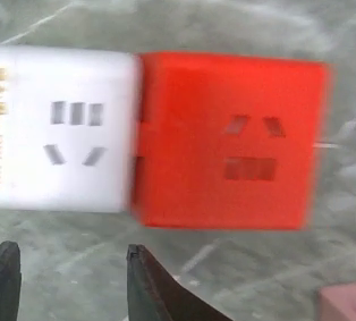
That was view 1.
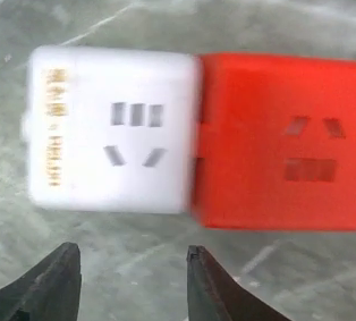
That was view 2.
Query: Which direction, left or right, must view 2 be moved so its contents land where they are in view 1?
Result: left
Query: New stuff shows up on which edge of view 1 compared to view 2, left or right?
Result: right
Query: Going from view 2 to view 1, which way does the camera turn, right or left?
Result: right
